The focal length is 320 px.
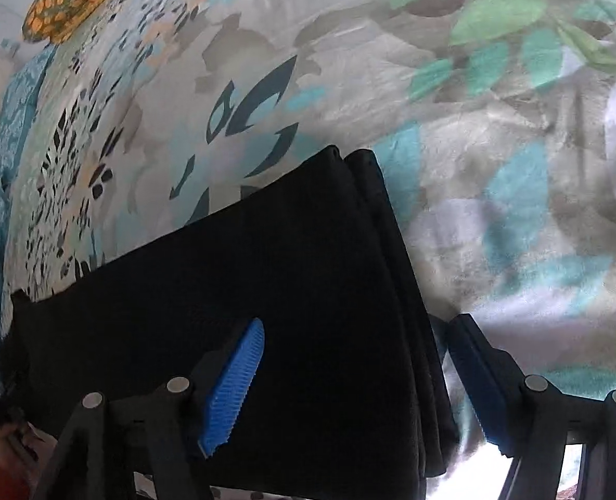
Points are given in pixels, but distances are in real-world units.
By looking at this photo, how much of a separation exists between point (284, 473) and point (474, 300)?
108mm

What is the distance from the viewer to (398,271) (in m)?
0.11

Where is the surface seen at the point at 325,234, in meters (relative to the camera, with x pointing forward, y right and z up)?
(0.123, 0.007, 0.006)

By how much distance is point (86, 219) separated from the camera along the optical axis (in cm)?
27.8

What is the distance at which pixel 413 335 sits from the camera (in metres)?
0.10

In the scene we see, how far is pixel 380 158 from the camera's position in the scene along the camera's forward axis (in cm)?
12.8

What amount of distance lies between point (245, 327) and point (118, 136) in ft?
0.92

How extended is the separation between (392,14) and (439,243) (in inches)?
5.09

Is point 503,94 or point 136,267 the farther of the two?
point 136,267

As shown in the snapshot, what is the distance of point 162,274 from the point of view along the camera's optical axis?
0.570 feet

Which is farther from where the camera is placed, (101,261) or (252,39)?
(101,261)

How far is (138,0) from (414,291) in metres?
0.66

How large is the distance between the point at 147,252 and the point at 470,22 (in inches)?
8.83

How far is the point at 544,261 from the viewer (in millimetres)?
88

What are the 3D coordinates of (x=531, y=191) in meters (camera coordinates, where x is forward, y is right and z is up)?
(0.093, 0.080, 0.021)

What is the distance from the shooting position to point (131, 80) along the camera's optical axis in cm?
29.1

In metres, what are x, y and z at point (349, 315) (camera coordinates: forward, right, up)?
(0.114, 0.015, -0.024)

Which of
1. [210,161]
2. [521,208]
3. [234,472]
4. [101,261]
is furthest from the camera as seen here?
[101,261]

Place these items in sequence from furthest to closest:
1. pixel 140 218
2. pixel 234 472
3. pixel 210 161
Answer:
pixel 140 218 → pixel 210 161 → pixel 234 472

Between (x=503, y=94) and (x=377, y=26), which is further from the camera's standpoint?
(x=377, y=26)

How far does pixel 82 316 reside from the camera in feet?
0.76

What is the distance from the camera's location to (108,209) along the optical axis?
0.806 feet

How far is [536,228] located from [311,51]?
15.0 cm
